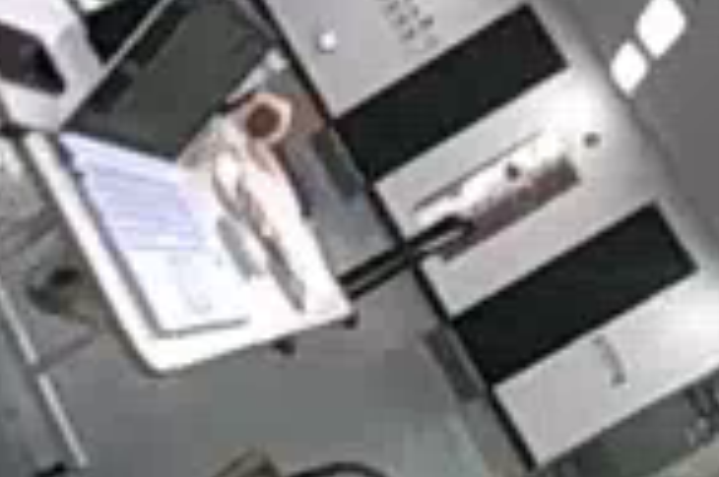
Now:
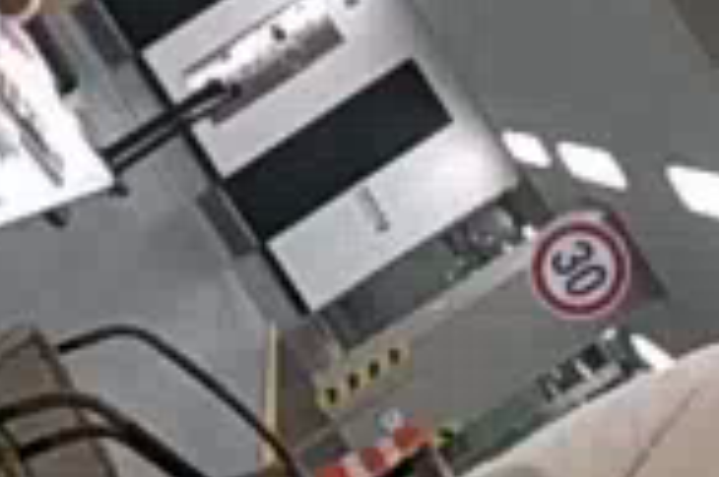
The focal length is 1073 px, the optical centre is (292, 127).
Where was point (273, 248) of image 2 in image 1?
[500, 394]
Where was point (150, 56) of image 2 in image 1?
[382, 189]
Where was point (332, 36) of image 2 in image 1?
[568, 176]
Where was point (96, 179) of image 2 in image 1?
[334, 307]
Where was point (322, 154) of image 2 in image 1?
[556, 298]
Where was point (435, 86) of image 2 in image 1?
[679, 232]
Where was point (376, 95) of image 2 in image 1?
[615, 239]
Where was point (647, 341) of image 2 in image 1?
out of view
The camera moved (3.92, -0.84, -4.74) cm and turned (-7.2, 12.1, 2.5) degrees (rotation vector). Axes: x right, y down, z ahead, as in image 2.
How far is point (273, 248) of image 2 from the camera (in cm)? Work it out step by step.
In image 1: (500, 394)
Lens distortion: small
With the camera's turn undone = (500, 394) rotated by (7.2, -12.1, -2.5) degrees = (277, 246)
Parallax in x = 277 - 273 = 4 px, too small to triangulate
Depth by eye ≈ 820.3 cm
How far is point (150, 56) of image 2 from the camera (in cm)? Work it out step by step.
In image 1: (382, 189)
Lens distortion: small
With the camera's turn undone = (382, 189) rotated by (7.2, -12.1, -2.5) degrees = (154, 54)
Parallax in x = 154 - 150 = 4 px, too small to triangulate
Depth by eye ≈ 793.0 cm
